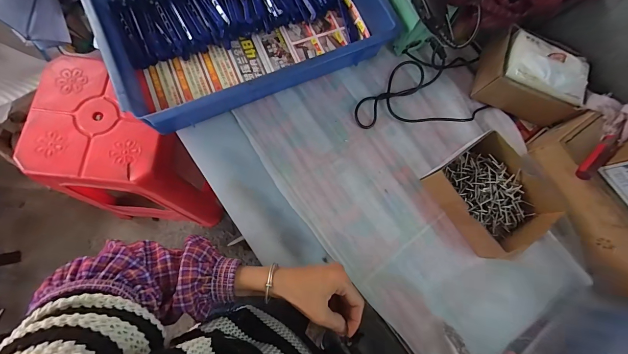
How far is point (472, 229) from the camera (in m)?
0.415
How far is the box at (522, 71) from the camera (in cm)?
47.9
